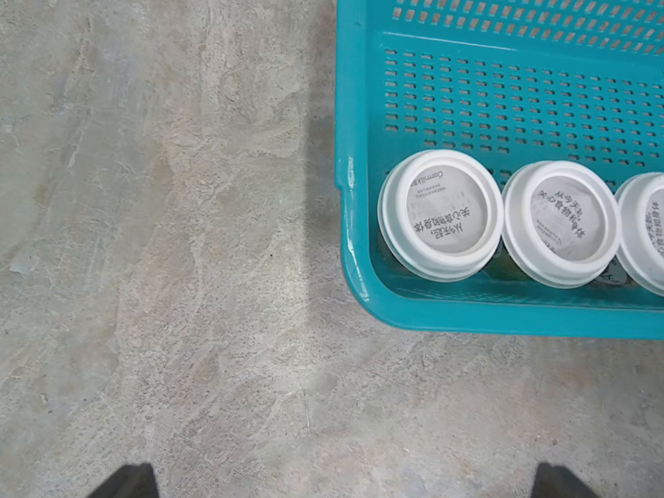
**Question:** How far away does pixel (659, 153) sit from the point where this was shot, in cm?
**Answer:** 36.8 cm

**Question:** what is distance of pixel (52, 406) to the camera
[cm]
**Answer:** 27.5 cm

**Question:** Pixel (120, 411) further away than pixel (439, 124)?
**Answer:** No

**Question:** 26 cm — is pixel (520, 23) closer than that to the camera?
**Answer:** No

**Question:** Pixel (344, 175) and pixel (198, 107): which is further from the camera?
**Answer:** Pixel (198, 107)

